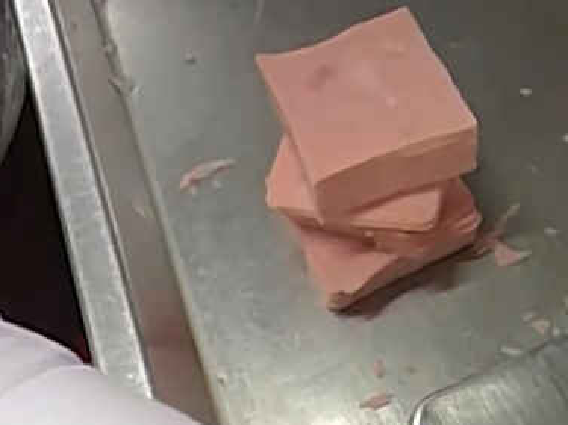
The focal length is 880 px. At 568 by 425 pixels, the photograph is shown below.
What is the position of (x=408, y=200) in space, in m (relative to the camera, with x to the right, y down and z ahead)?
(0.064, -0.006, 0.451)

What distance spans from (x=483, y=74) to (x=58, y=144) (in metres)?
0.273

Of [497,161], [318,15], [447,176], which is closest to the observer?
[447,176]

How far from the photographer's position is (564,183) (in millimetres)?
514

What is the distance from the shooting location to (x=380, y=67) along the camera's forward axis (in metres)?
0.455

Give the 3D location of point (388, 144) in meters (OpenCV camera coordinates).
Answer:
(0.050, -0.033, 0.425)

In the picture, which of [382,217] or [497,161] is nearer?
[382,217]

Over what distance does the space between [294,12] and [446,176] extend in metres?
0.210

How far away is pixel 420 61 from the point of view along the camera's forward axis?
450 millimetres

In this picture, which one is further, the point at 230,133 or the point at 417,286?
the point at 230,133

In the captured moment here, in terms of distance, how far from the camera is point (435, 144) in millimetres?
430

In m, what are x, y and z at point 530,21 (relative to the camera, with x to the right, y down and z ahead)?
(0.164, -0.127, 0.580)

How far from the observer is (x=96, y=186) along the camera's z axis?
53.2 centimetres

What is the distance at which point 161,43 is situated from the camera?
629 millimetres

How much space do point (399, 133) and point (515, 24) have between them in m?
0.198

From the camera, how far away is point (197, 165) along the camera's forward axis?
0.551 m

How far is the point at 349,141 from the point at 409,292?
4.14 inches

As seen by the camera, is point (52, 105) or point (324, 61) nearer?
point (324, 61)

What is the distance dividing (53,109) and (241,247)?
163 mm

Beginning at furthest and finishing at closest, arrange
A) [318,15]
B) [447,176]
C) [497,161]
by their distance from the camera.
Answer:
[318,15]
[497,161]
[447,176]

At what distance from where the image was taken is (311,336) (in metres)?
0.481

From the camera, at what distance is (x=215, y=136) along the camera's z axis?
0.564m

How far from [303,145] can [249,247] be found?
0.095 meters
